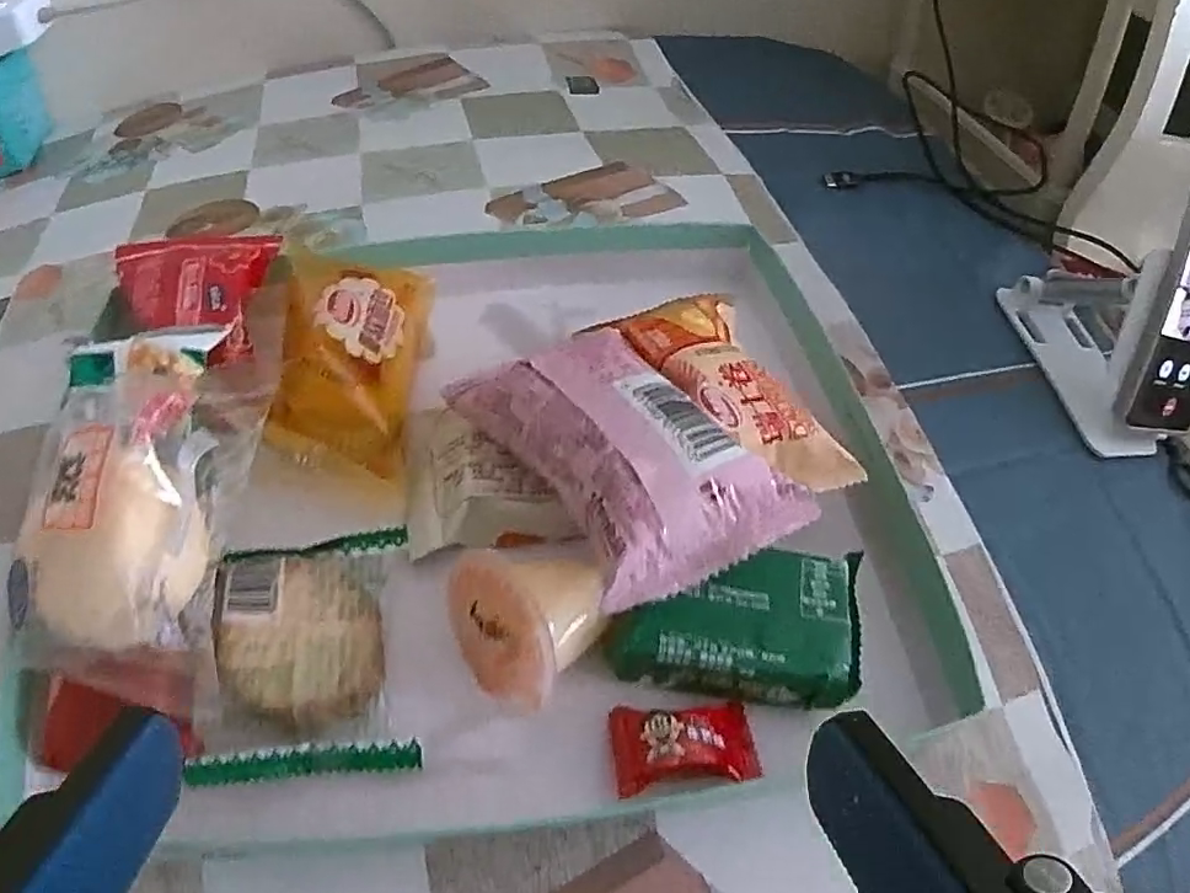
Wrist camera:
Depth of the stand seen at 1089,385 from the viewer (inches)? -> 11.8in
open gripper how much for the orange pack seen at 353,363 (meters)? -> 0.048m
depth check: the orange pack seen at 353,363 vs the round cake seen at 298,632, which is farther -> The orange pack
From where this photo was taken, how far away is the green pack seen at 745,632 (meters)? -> 0.205m
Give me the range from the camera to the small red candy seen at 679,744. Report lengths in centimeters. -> 19.6cm
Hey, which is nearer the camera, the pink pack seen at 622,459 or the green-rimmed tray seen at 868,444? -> The pink pack
